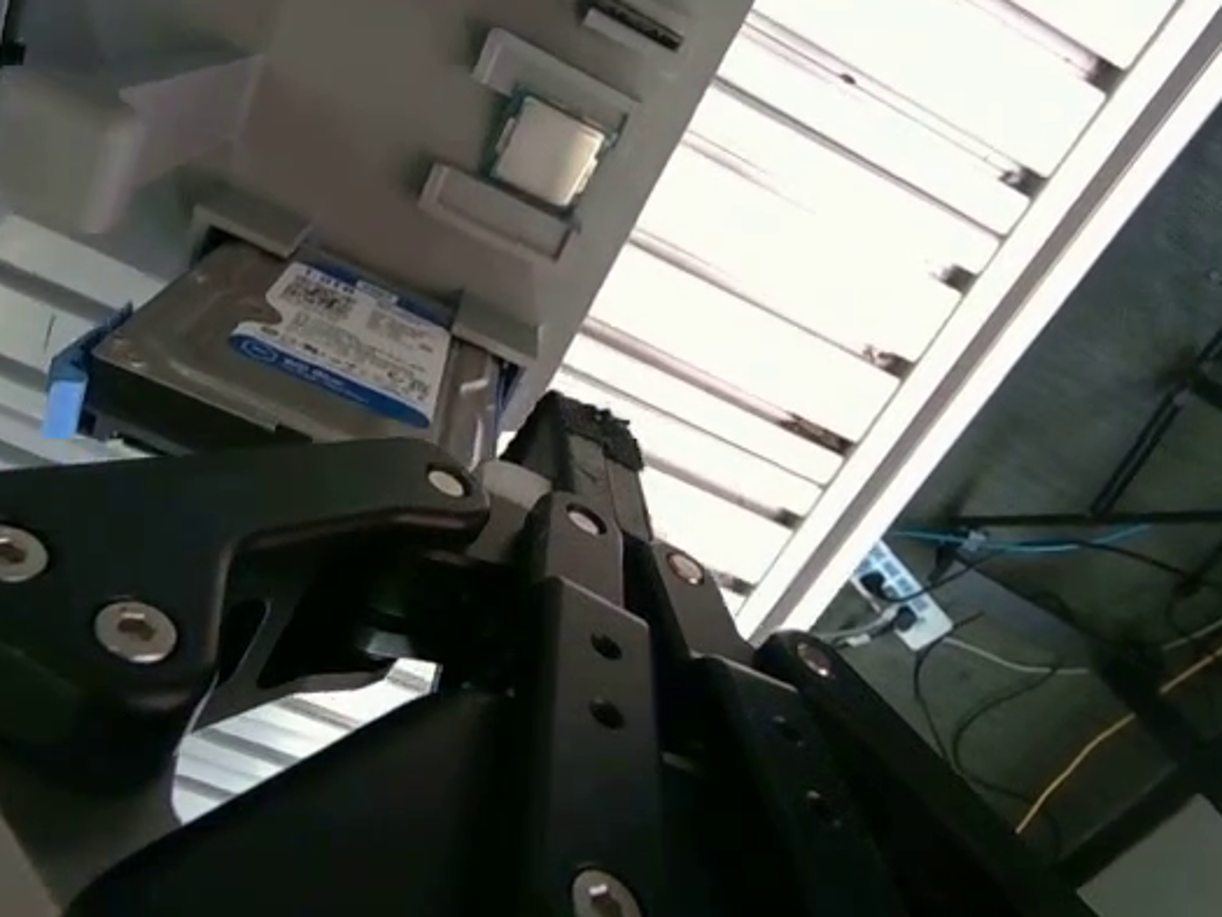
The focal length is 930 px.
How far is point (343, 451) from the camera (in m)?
0.110
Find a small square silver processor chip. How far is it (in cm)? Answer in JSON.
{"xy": [551, 152], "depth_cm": 32.0}
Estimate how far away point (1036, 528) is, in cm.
126.7
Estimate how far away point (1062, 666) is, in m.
1.470
